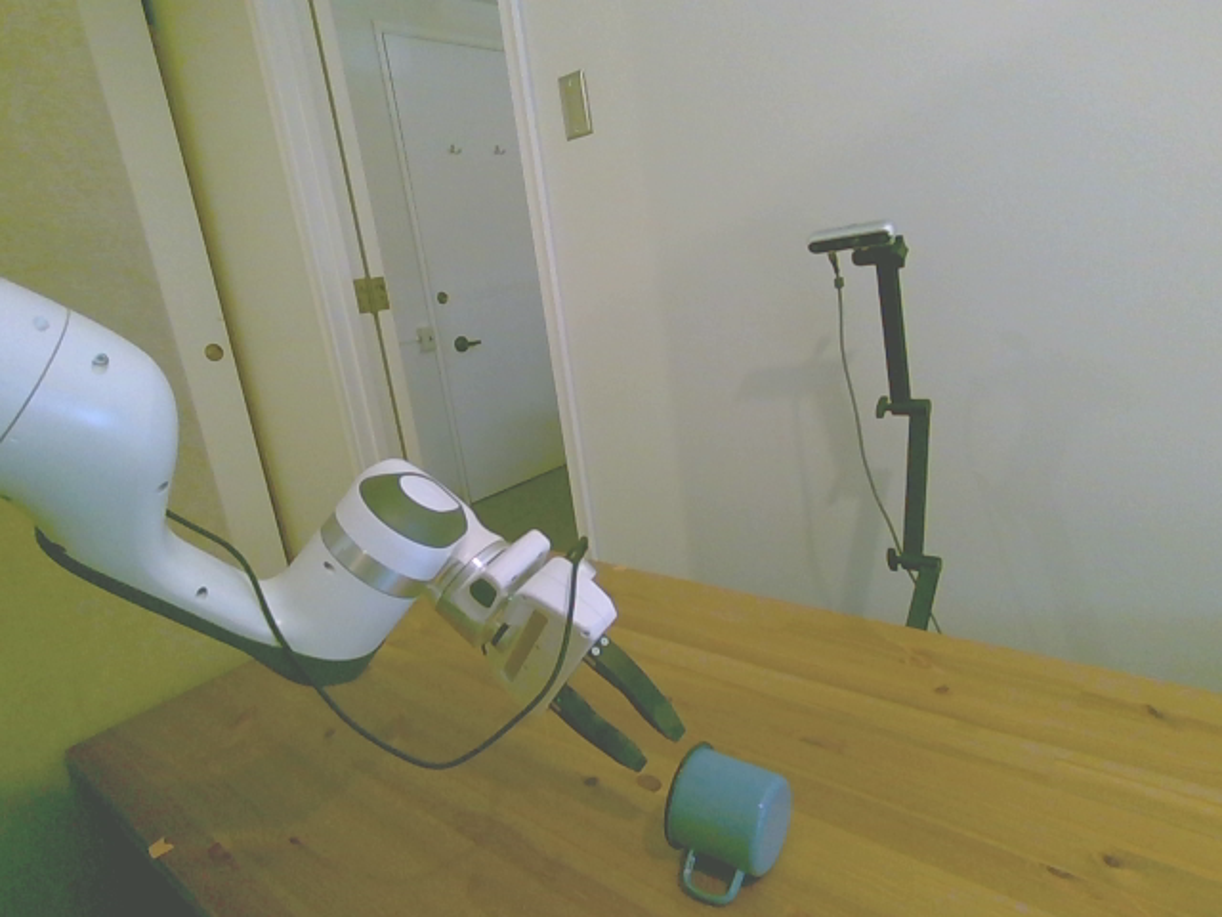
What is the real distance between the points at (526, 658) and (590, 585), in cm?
11.6
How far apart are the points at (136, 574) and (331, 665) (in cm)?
15.6
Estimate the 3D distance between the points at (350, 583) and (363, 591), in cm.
1.1
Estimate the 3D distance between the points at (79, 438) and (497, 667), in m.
0.410
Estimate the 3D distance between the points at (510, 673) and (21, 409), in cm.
44.2
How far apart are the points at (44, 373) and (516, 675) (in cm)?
44.0
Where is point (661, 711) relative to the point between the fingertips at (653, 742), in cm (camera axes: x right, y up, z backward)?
0.4, 3.8, 3.5
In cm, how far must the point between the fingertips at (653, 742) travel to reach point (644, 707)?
5.9
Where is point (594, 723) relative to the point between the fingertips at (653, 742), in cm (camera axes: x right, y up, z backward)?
-5.1, 0.4, -3.6
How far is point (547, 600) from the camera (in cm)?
58.1
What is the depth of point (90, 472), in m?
0.416
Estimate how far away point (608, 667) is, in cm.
60.2
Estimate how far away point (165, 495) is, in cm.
46.3
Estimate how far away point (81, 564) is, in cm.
46.0
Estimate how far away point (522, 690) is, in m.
0.702
